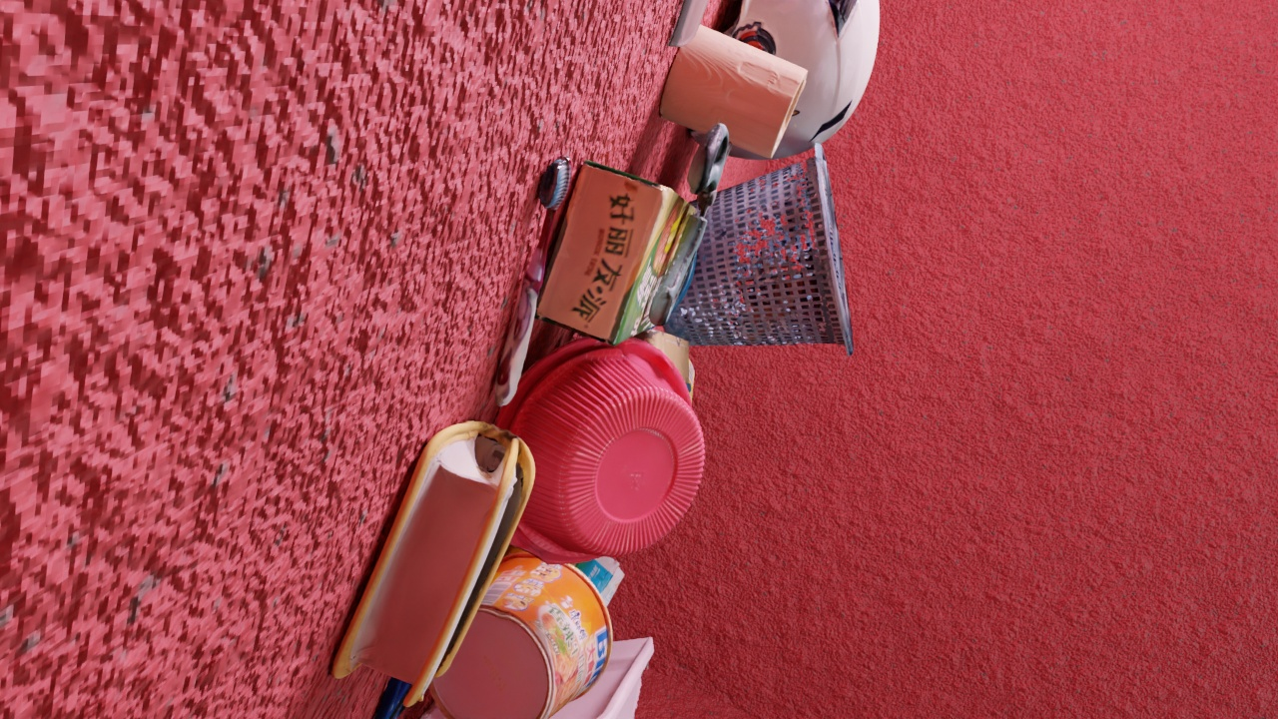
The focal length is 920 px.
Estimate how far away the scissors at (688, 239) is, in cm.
70.2
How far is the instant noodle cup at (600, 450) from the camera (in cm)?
70.6
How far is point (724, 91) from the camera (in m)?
0.76
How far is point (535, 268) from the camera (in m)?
0.57
